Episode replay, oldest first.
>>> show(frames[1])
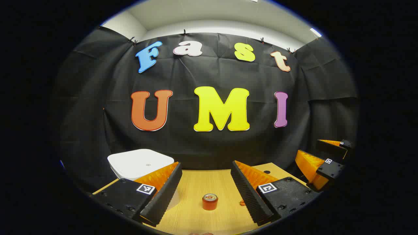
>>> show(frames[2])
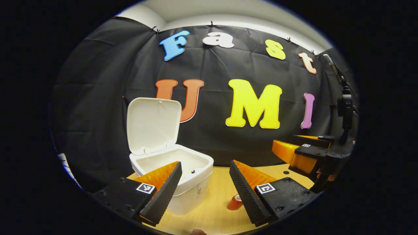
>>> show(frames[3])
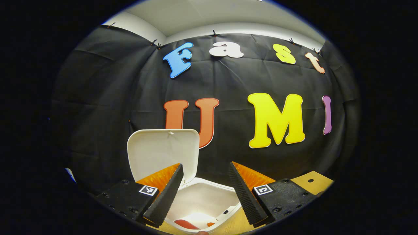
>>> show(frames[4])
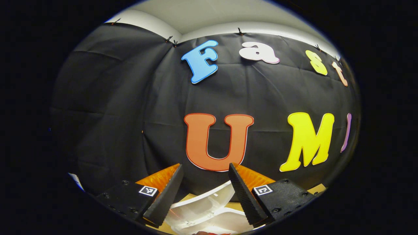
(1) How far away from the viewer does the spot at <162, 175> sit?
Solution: 4.0 in
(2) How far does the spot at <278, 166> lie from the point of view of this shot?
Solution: 12.7 in
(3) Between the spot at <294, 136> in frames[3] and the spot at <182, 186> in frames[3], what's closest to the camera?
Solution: The spot at <182, 186> in frames[3]
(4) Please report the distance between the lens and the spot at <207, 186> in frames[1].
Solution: 19.4 in
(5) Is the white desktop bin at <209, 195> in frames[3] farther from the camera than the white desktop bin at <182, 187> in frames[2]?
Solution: Yep
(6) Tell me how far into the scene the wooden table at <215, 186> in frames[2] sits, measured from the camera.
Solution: 18.3 in
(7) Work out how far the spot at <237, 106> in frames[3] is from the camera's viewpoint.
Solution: 19.3 in
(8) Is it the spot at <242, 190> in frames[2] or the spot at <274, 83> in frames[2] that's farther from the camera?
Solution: The spot at <274, 83> in frames[2]
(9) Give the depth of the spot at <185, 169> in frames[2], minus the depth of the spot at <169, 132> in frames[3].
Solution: 6.6 in
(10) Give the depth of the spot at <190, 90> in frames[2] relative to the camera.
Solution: 22.9 in
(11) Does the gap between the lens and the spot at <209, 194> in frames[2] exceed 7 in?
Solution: Yep
